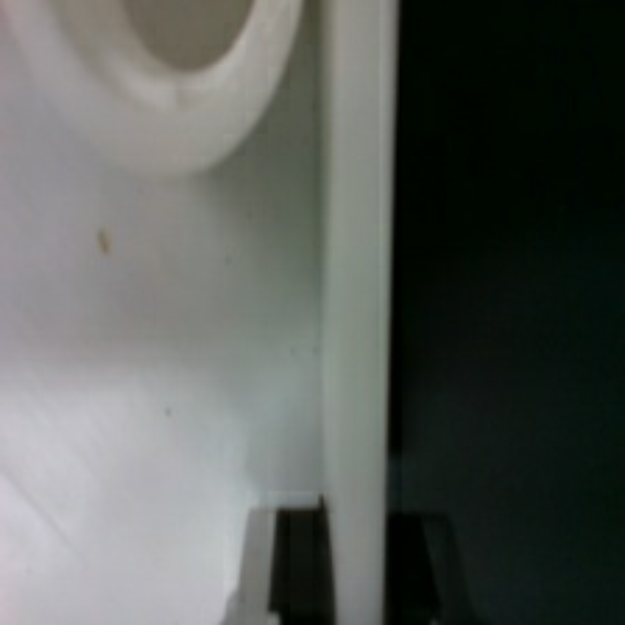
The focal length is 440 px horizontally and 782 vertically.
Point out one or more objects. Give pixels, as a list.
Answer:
- black table [517, 308]
- rim wall [358, 280]
- tray floor [168, 364]

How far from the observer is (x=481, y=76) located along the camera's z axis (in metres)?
0.112
